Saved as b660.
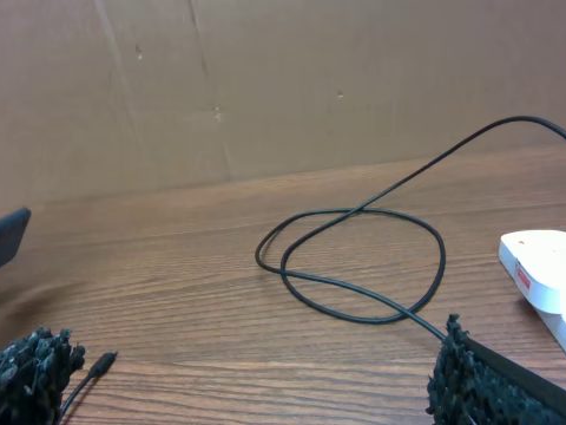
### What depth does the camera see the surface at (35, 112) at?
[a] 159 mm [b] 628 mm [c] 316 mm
[b]

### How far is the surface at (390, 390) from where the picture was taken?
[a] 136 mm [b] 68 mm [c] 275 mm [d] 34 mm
[c]

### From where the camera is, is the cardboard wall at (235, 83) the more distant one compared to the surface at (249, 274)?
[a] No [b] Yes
[b]

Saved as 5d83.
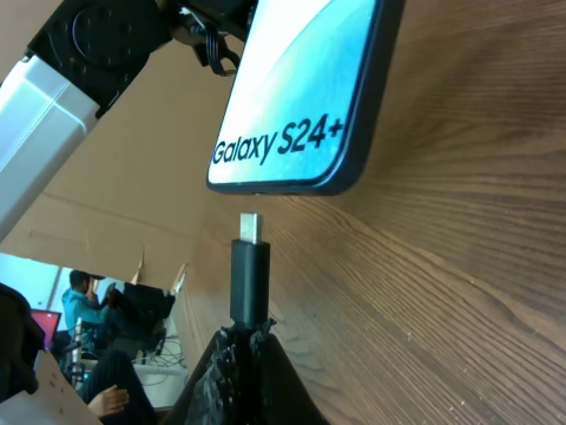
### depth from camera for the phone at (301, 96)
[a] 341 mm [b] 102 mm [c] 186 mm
[b]

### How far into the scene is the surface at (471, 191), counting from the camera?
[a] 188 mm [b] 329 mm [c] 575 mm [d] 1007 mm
[b]

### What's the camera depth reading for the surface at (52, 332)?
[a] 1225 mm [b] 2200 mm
[b]

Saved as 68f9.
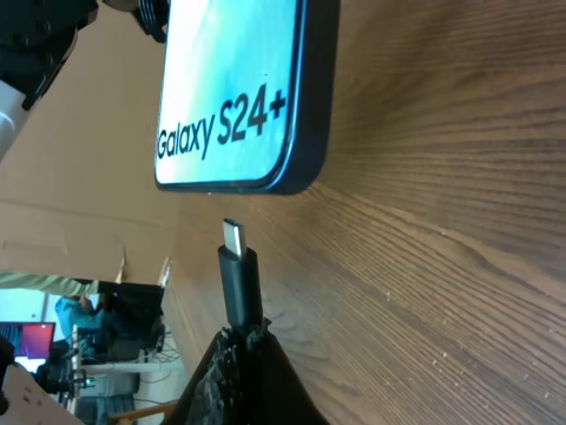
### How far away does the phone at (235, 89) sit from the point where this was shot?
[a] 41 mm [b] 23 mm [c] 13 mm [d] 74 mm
[d]

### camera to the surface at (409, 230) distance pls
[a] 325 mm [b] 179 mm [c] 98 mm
[a]

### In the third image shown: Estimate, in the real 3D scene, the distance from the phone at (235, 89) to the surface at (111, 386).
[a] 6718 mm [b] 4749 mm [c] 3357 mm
[c]

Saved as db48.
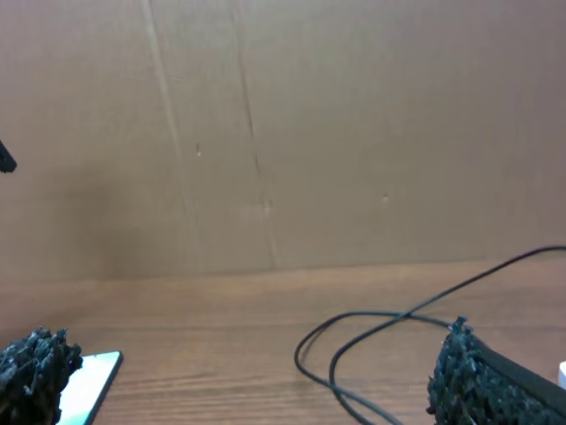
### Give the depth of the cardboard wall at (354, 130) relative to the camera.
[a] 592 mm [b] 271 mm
[a]

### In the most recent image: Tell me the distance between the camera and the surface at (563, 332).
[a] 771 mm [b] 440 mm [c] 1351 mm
[b]

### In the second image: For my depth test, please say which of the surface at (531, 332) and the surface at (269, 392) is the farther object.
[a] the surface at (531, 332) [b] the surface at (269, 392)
[a]

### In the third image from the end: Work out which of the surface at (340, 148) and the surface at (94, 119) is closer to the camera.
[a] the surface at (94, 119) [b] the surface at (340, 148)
[b]

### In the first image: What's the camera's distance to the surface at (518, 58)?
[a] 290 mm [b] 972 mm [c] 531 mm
[c]

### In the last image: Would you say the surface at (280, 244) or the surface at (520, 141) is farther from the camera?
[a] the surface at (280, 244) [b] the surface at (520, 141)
[a]

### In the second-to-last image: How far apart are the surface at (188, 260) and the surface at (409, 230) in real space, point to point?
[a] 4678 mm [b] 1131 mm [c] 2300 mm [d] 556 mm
[d]

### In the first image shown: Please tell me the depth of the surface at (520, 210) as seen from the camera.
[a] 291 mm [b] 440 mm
[b]

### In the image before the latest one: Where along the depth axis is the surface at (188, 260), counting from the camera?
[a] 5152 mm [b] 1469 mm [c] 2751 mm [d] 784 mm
[d]

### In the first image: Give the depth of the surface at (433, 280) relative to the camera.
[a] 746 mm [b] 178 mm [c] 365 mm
[c]

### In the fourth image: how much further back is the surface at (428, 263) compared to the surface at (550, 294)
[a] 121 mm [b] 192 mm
[a]

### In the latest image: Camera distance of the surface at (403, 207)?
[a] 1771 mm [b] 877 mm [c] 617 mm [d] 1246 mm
[c]

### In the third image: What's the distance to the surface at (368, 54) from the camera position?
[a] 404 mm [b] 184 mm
[a]

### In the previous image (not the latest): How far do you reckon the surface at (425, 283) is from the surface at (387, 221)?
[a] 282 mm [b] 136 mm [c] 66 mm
[c]

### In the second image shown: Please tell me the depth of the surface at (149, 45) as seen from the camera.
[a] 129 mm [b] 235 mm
[b]

